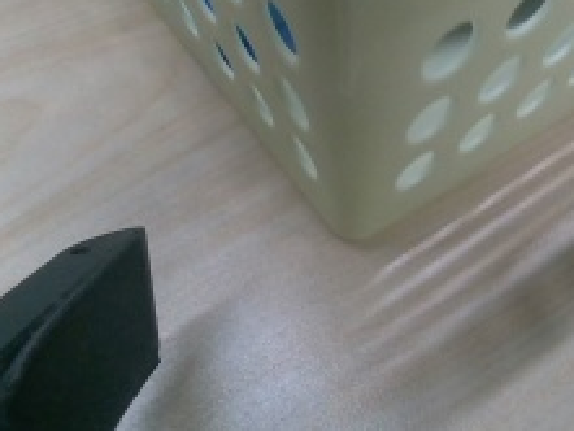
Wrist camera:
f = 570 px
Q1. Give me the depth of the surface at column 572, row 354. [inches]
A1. I'd estimate 4.1 in.

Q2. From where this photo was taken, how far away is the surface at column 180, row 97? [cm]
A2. 14.3 cm from the camera.

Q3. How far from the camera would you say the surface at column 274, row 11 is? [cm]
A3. 7.6 cm from the camera.

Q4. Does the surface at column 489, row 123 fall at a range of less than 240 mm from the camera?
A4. yep

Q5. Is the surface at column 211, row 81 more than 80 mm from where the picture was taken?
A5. yep

